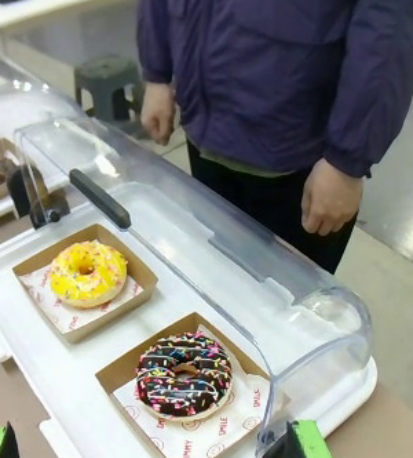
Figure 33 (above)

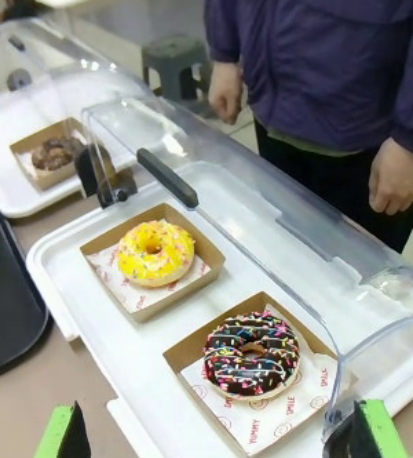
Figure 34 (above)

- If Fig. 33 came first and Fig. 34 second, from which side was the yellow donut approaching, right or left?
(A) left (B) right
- A
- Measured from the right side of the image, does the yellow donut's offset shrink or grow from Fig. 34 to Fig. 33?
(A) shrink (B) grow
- B
